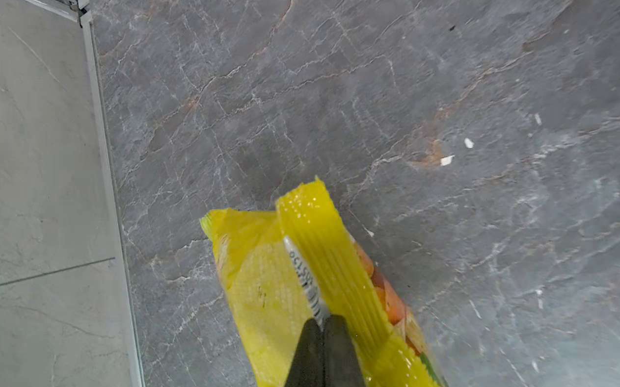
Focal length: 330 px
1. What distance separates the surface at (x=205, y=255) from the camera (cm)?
approx. 25.5 centimetres
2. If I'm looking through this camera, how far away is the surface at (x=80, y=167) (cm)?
approx. 35.8 centimetres
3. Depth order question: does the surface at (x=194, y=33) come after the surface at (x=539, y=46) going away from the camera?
yes
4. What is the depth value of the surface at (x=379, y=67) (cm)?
approx. 18.9 centimetres
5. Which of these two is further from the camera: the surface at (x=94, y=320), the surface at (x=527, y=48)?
the surface at (x=94, y=320)
